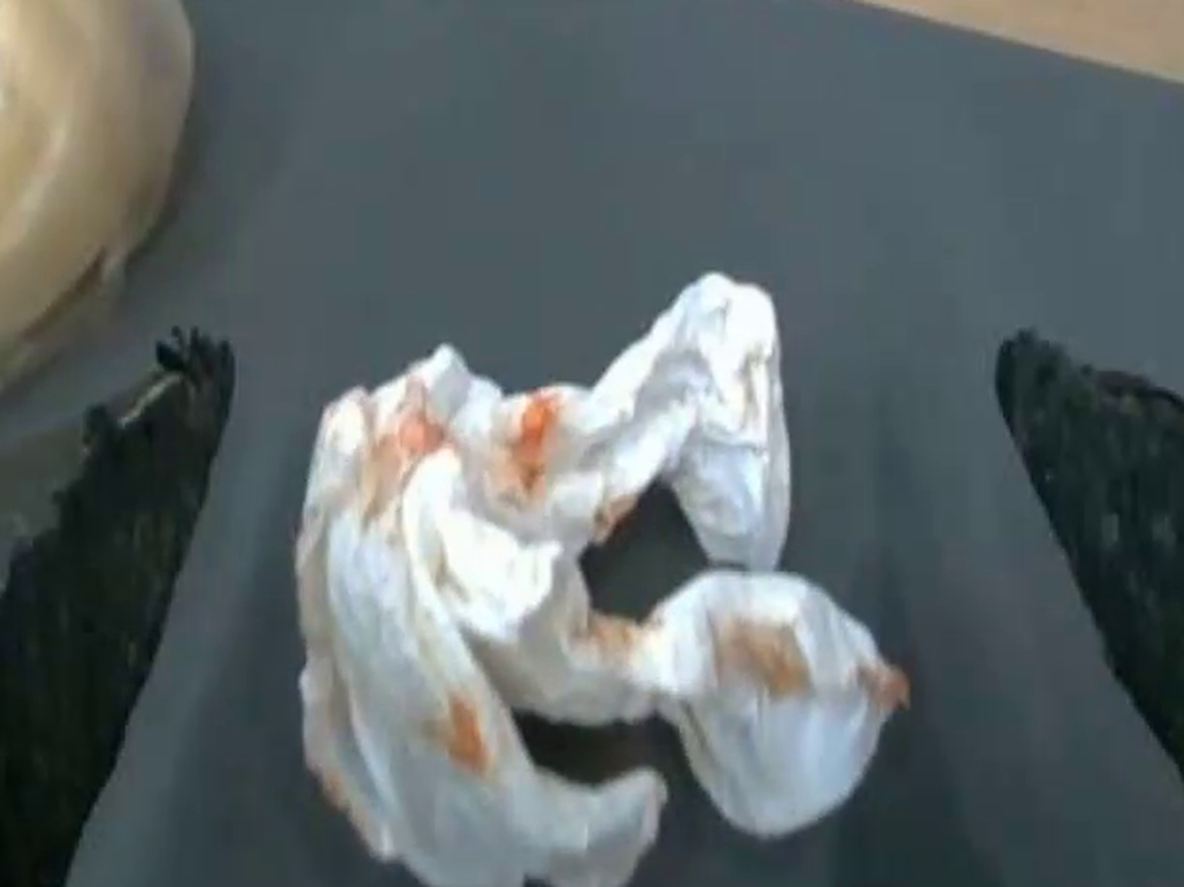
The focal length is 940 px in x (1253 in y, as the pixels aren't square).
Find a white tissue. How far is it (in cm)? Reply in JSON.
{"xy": [436, 547], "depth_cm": 10.9}
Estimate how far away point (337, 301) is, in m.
0.16
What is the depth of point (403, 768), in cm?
10.6
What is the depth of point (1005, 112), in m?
0.21
